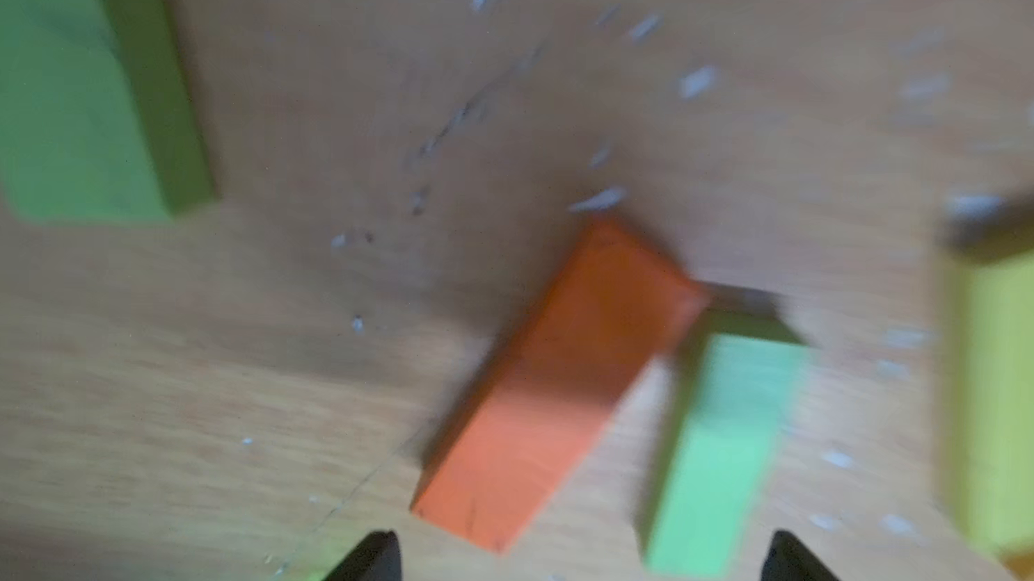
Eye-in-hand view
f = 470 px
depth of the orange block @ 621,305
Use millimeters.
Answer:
103
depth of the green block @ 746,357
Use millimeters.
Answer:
108
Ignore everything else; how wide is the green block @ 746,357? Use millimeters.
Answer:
27
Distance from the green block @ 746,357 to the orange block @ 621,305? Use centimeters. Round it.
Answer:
3
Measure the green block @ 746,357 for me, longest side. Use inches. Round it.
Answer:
3
